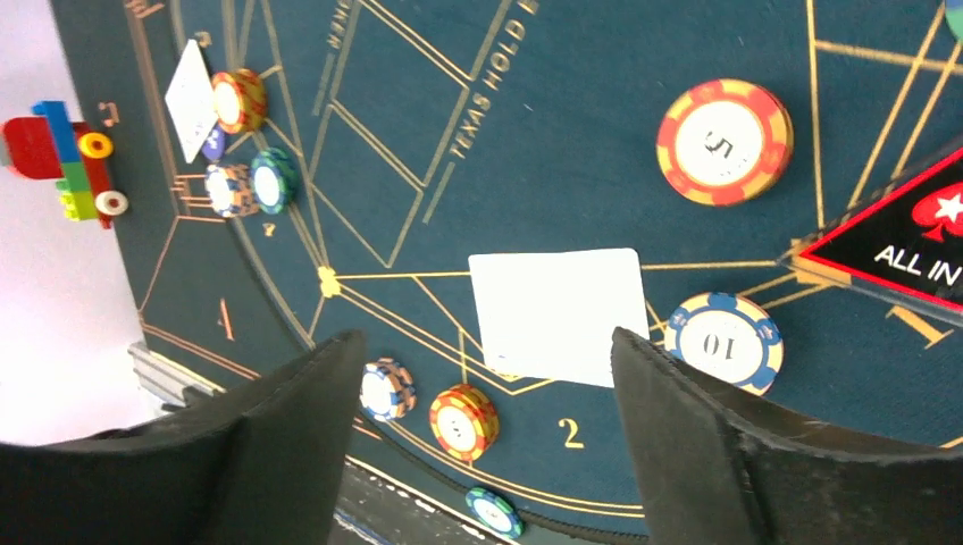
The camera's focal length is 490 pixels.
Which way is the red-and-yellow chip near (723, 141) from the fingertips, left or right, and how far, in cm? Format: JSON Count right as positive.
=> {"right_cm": 7.8}
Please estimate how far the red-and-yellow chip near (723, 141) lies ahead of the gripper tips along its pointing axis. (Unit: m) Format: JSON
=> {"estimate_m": 0.059}
